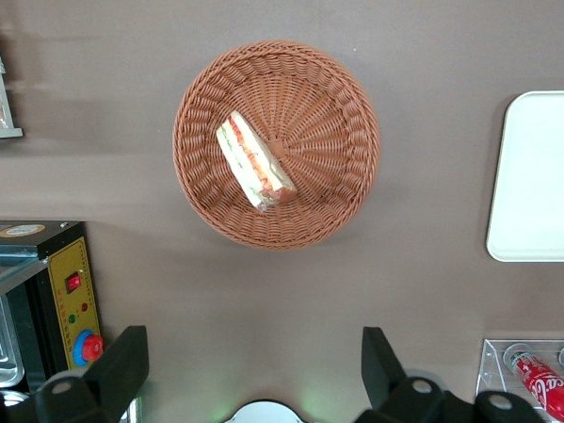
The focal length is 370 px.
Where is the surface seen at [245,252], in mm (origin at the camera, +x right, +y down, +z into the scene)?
(-62, 70, 620)

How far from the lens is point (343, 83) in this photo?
19.03 inches

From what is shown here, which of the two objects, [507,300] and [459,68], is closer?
[459,68]

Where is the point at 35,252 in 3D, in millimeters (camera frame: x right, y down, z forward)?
(-338, 56, 500)

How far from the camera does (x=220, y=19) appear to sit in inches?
20.63

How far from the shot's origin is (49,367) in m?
0.542

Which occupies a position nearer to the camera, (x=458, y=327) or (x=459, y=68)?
(x=459, y=68)

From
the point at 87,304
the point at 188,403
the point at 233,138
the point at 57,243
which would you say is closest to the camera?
the point at 233,138

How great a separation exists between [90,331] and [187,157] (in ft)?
1.160

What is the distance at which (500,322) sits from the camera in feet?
2.073

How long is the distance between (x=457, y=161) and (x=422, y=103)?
10.7 cm

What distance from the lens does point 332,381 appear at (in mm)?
681

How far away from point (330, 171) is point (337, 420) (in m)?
0.493

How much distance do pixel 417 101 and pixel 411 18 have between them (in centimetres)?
11.3

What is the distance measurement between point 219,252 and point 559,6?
2.006ft

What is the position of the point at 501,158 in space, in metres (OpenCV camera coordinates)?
(0.337, -0.081, 0.555)

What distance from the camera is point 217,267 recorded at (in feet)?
2.065

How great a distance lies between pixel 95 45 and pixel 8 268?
338 mm

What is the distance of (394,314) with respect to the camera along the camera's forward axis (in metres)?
0.637

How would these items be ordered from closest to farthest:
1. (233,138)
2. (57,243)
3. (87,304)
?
(233,138) < (57,243) < (87,304)

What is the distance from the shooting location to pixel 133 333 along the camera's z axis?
13.7 cm

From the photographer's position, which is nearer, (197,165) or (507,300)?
(197,165)

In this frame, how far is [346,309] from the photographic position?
639 millimetres
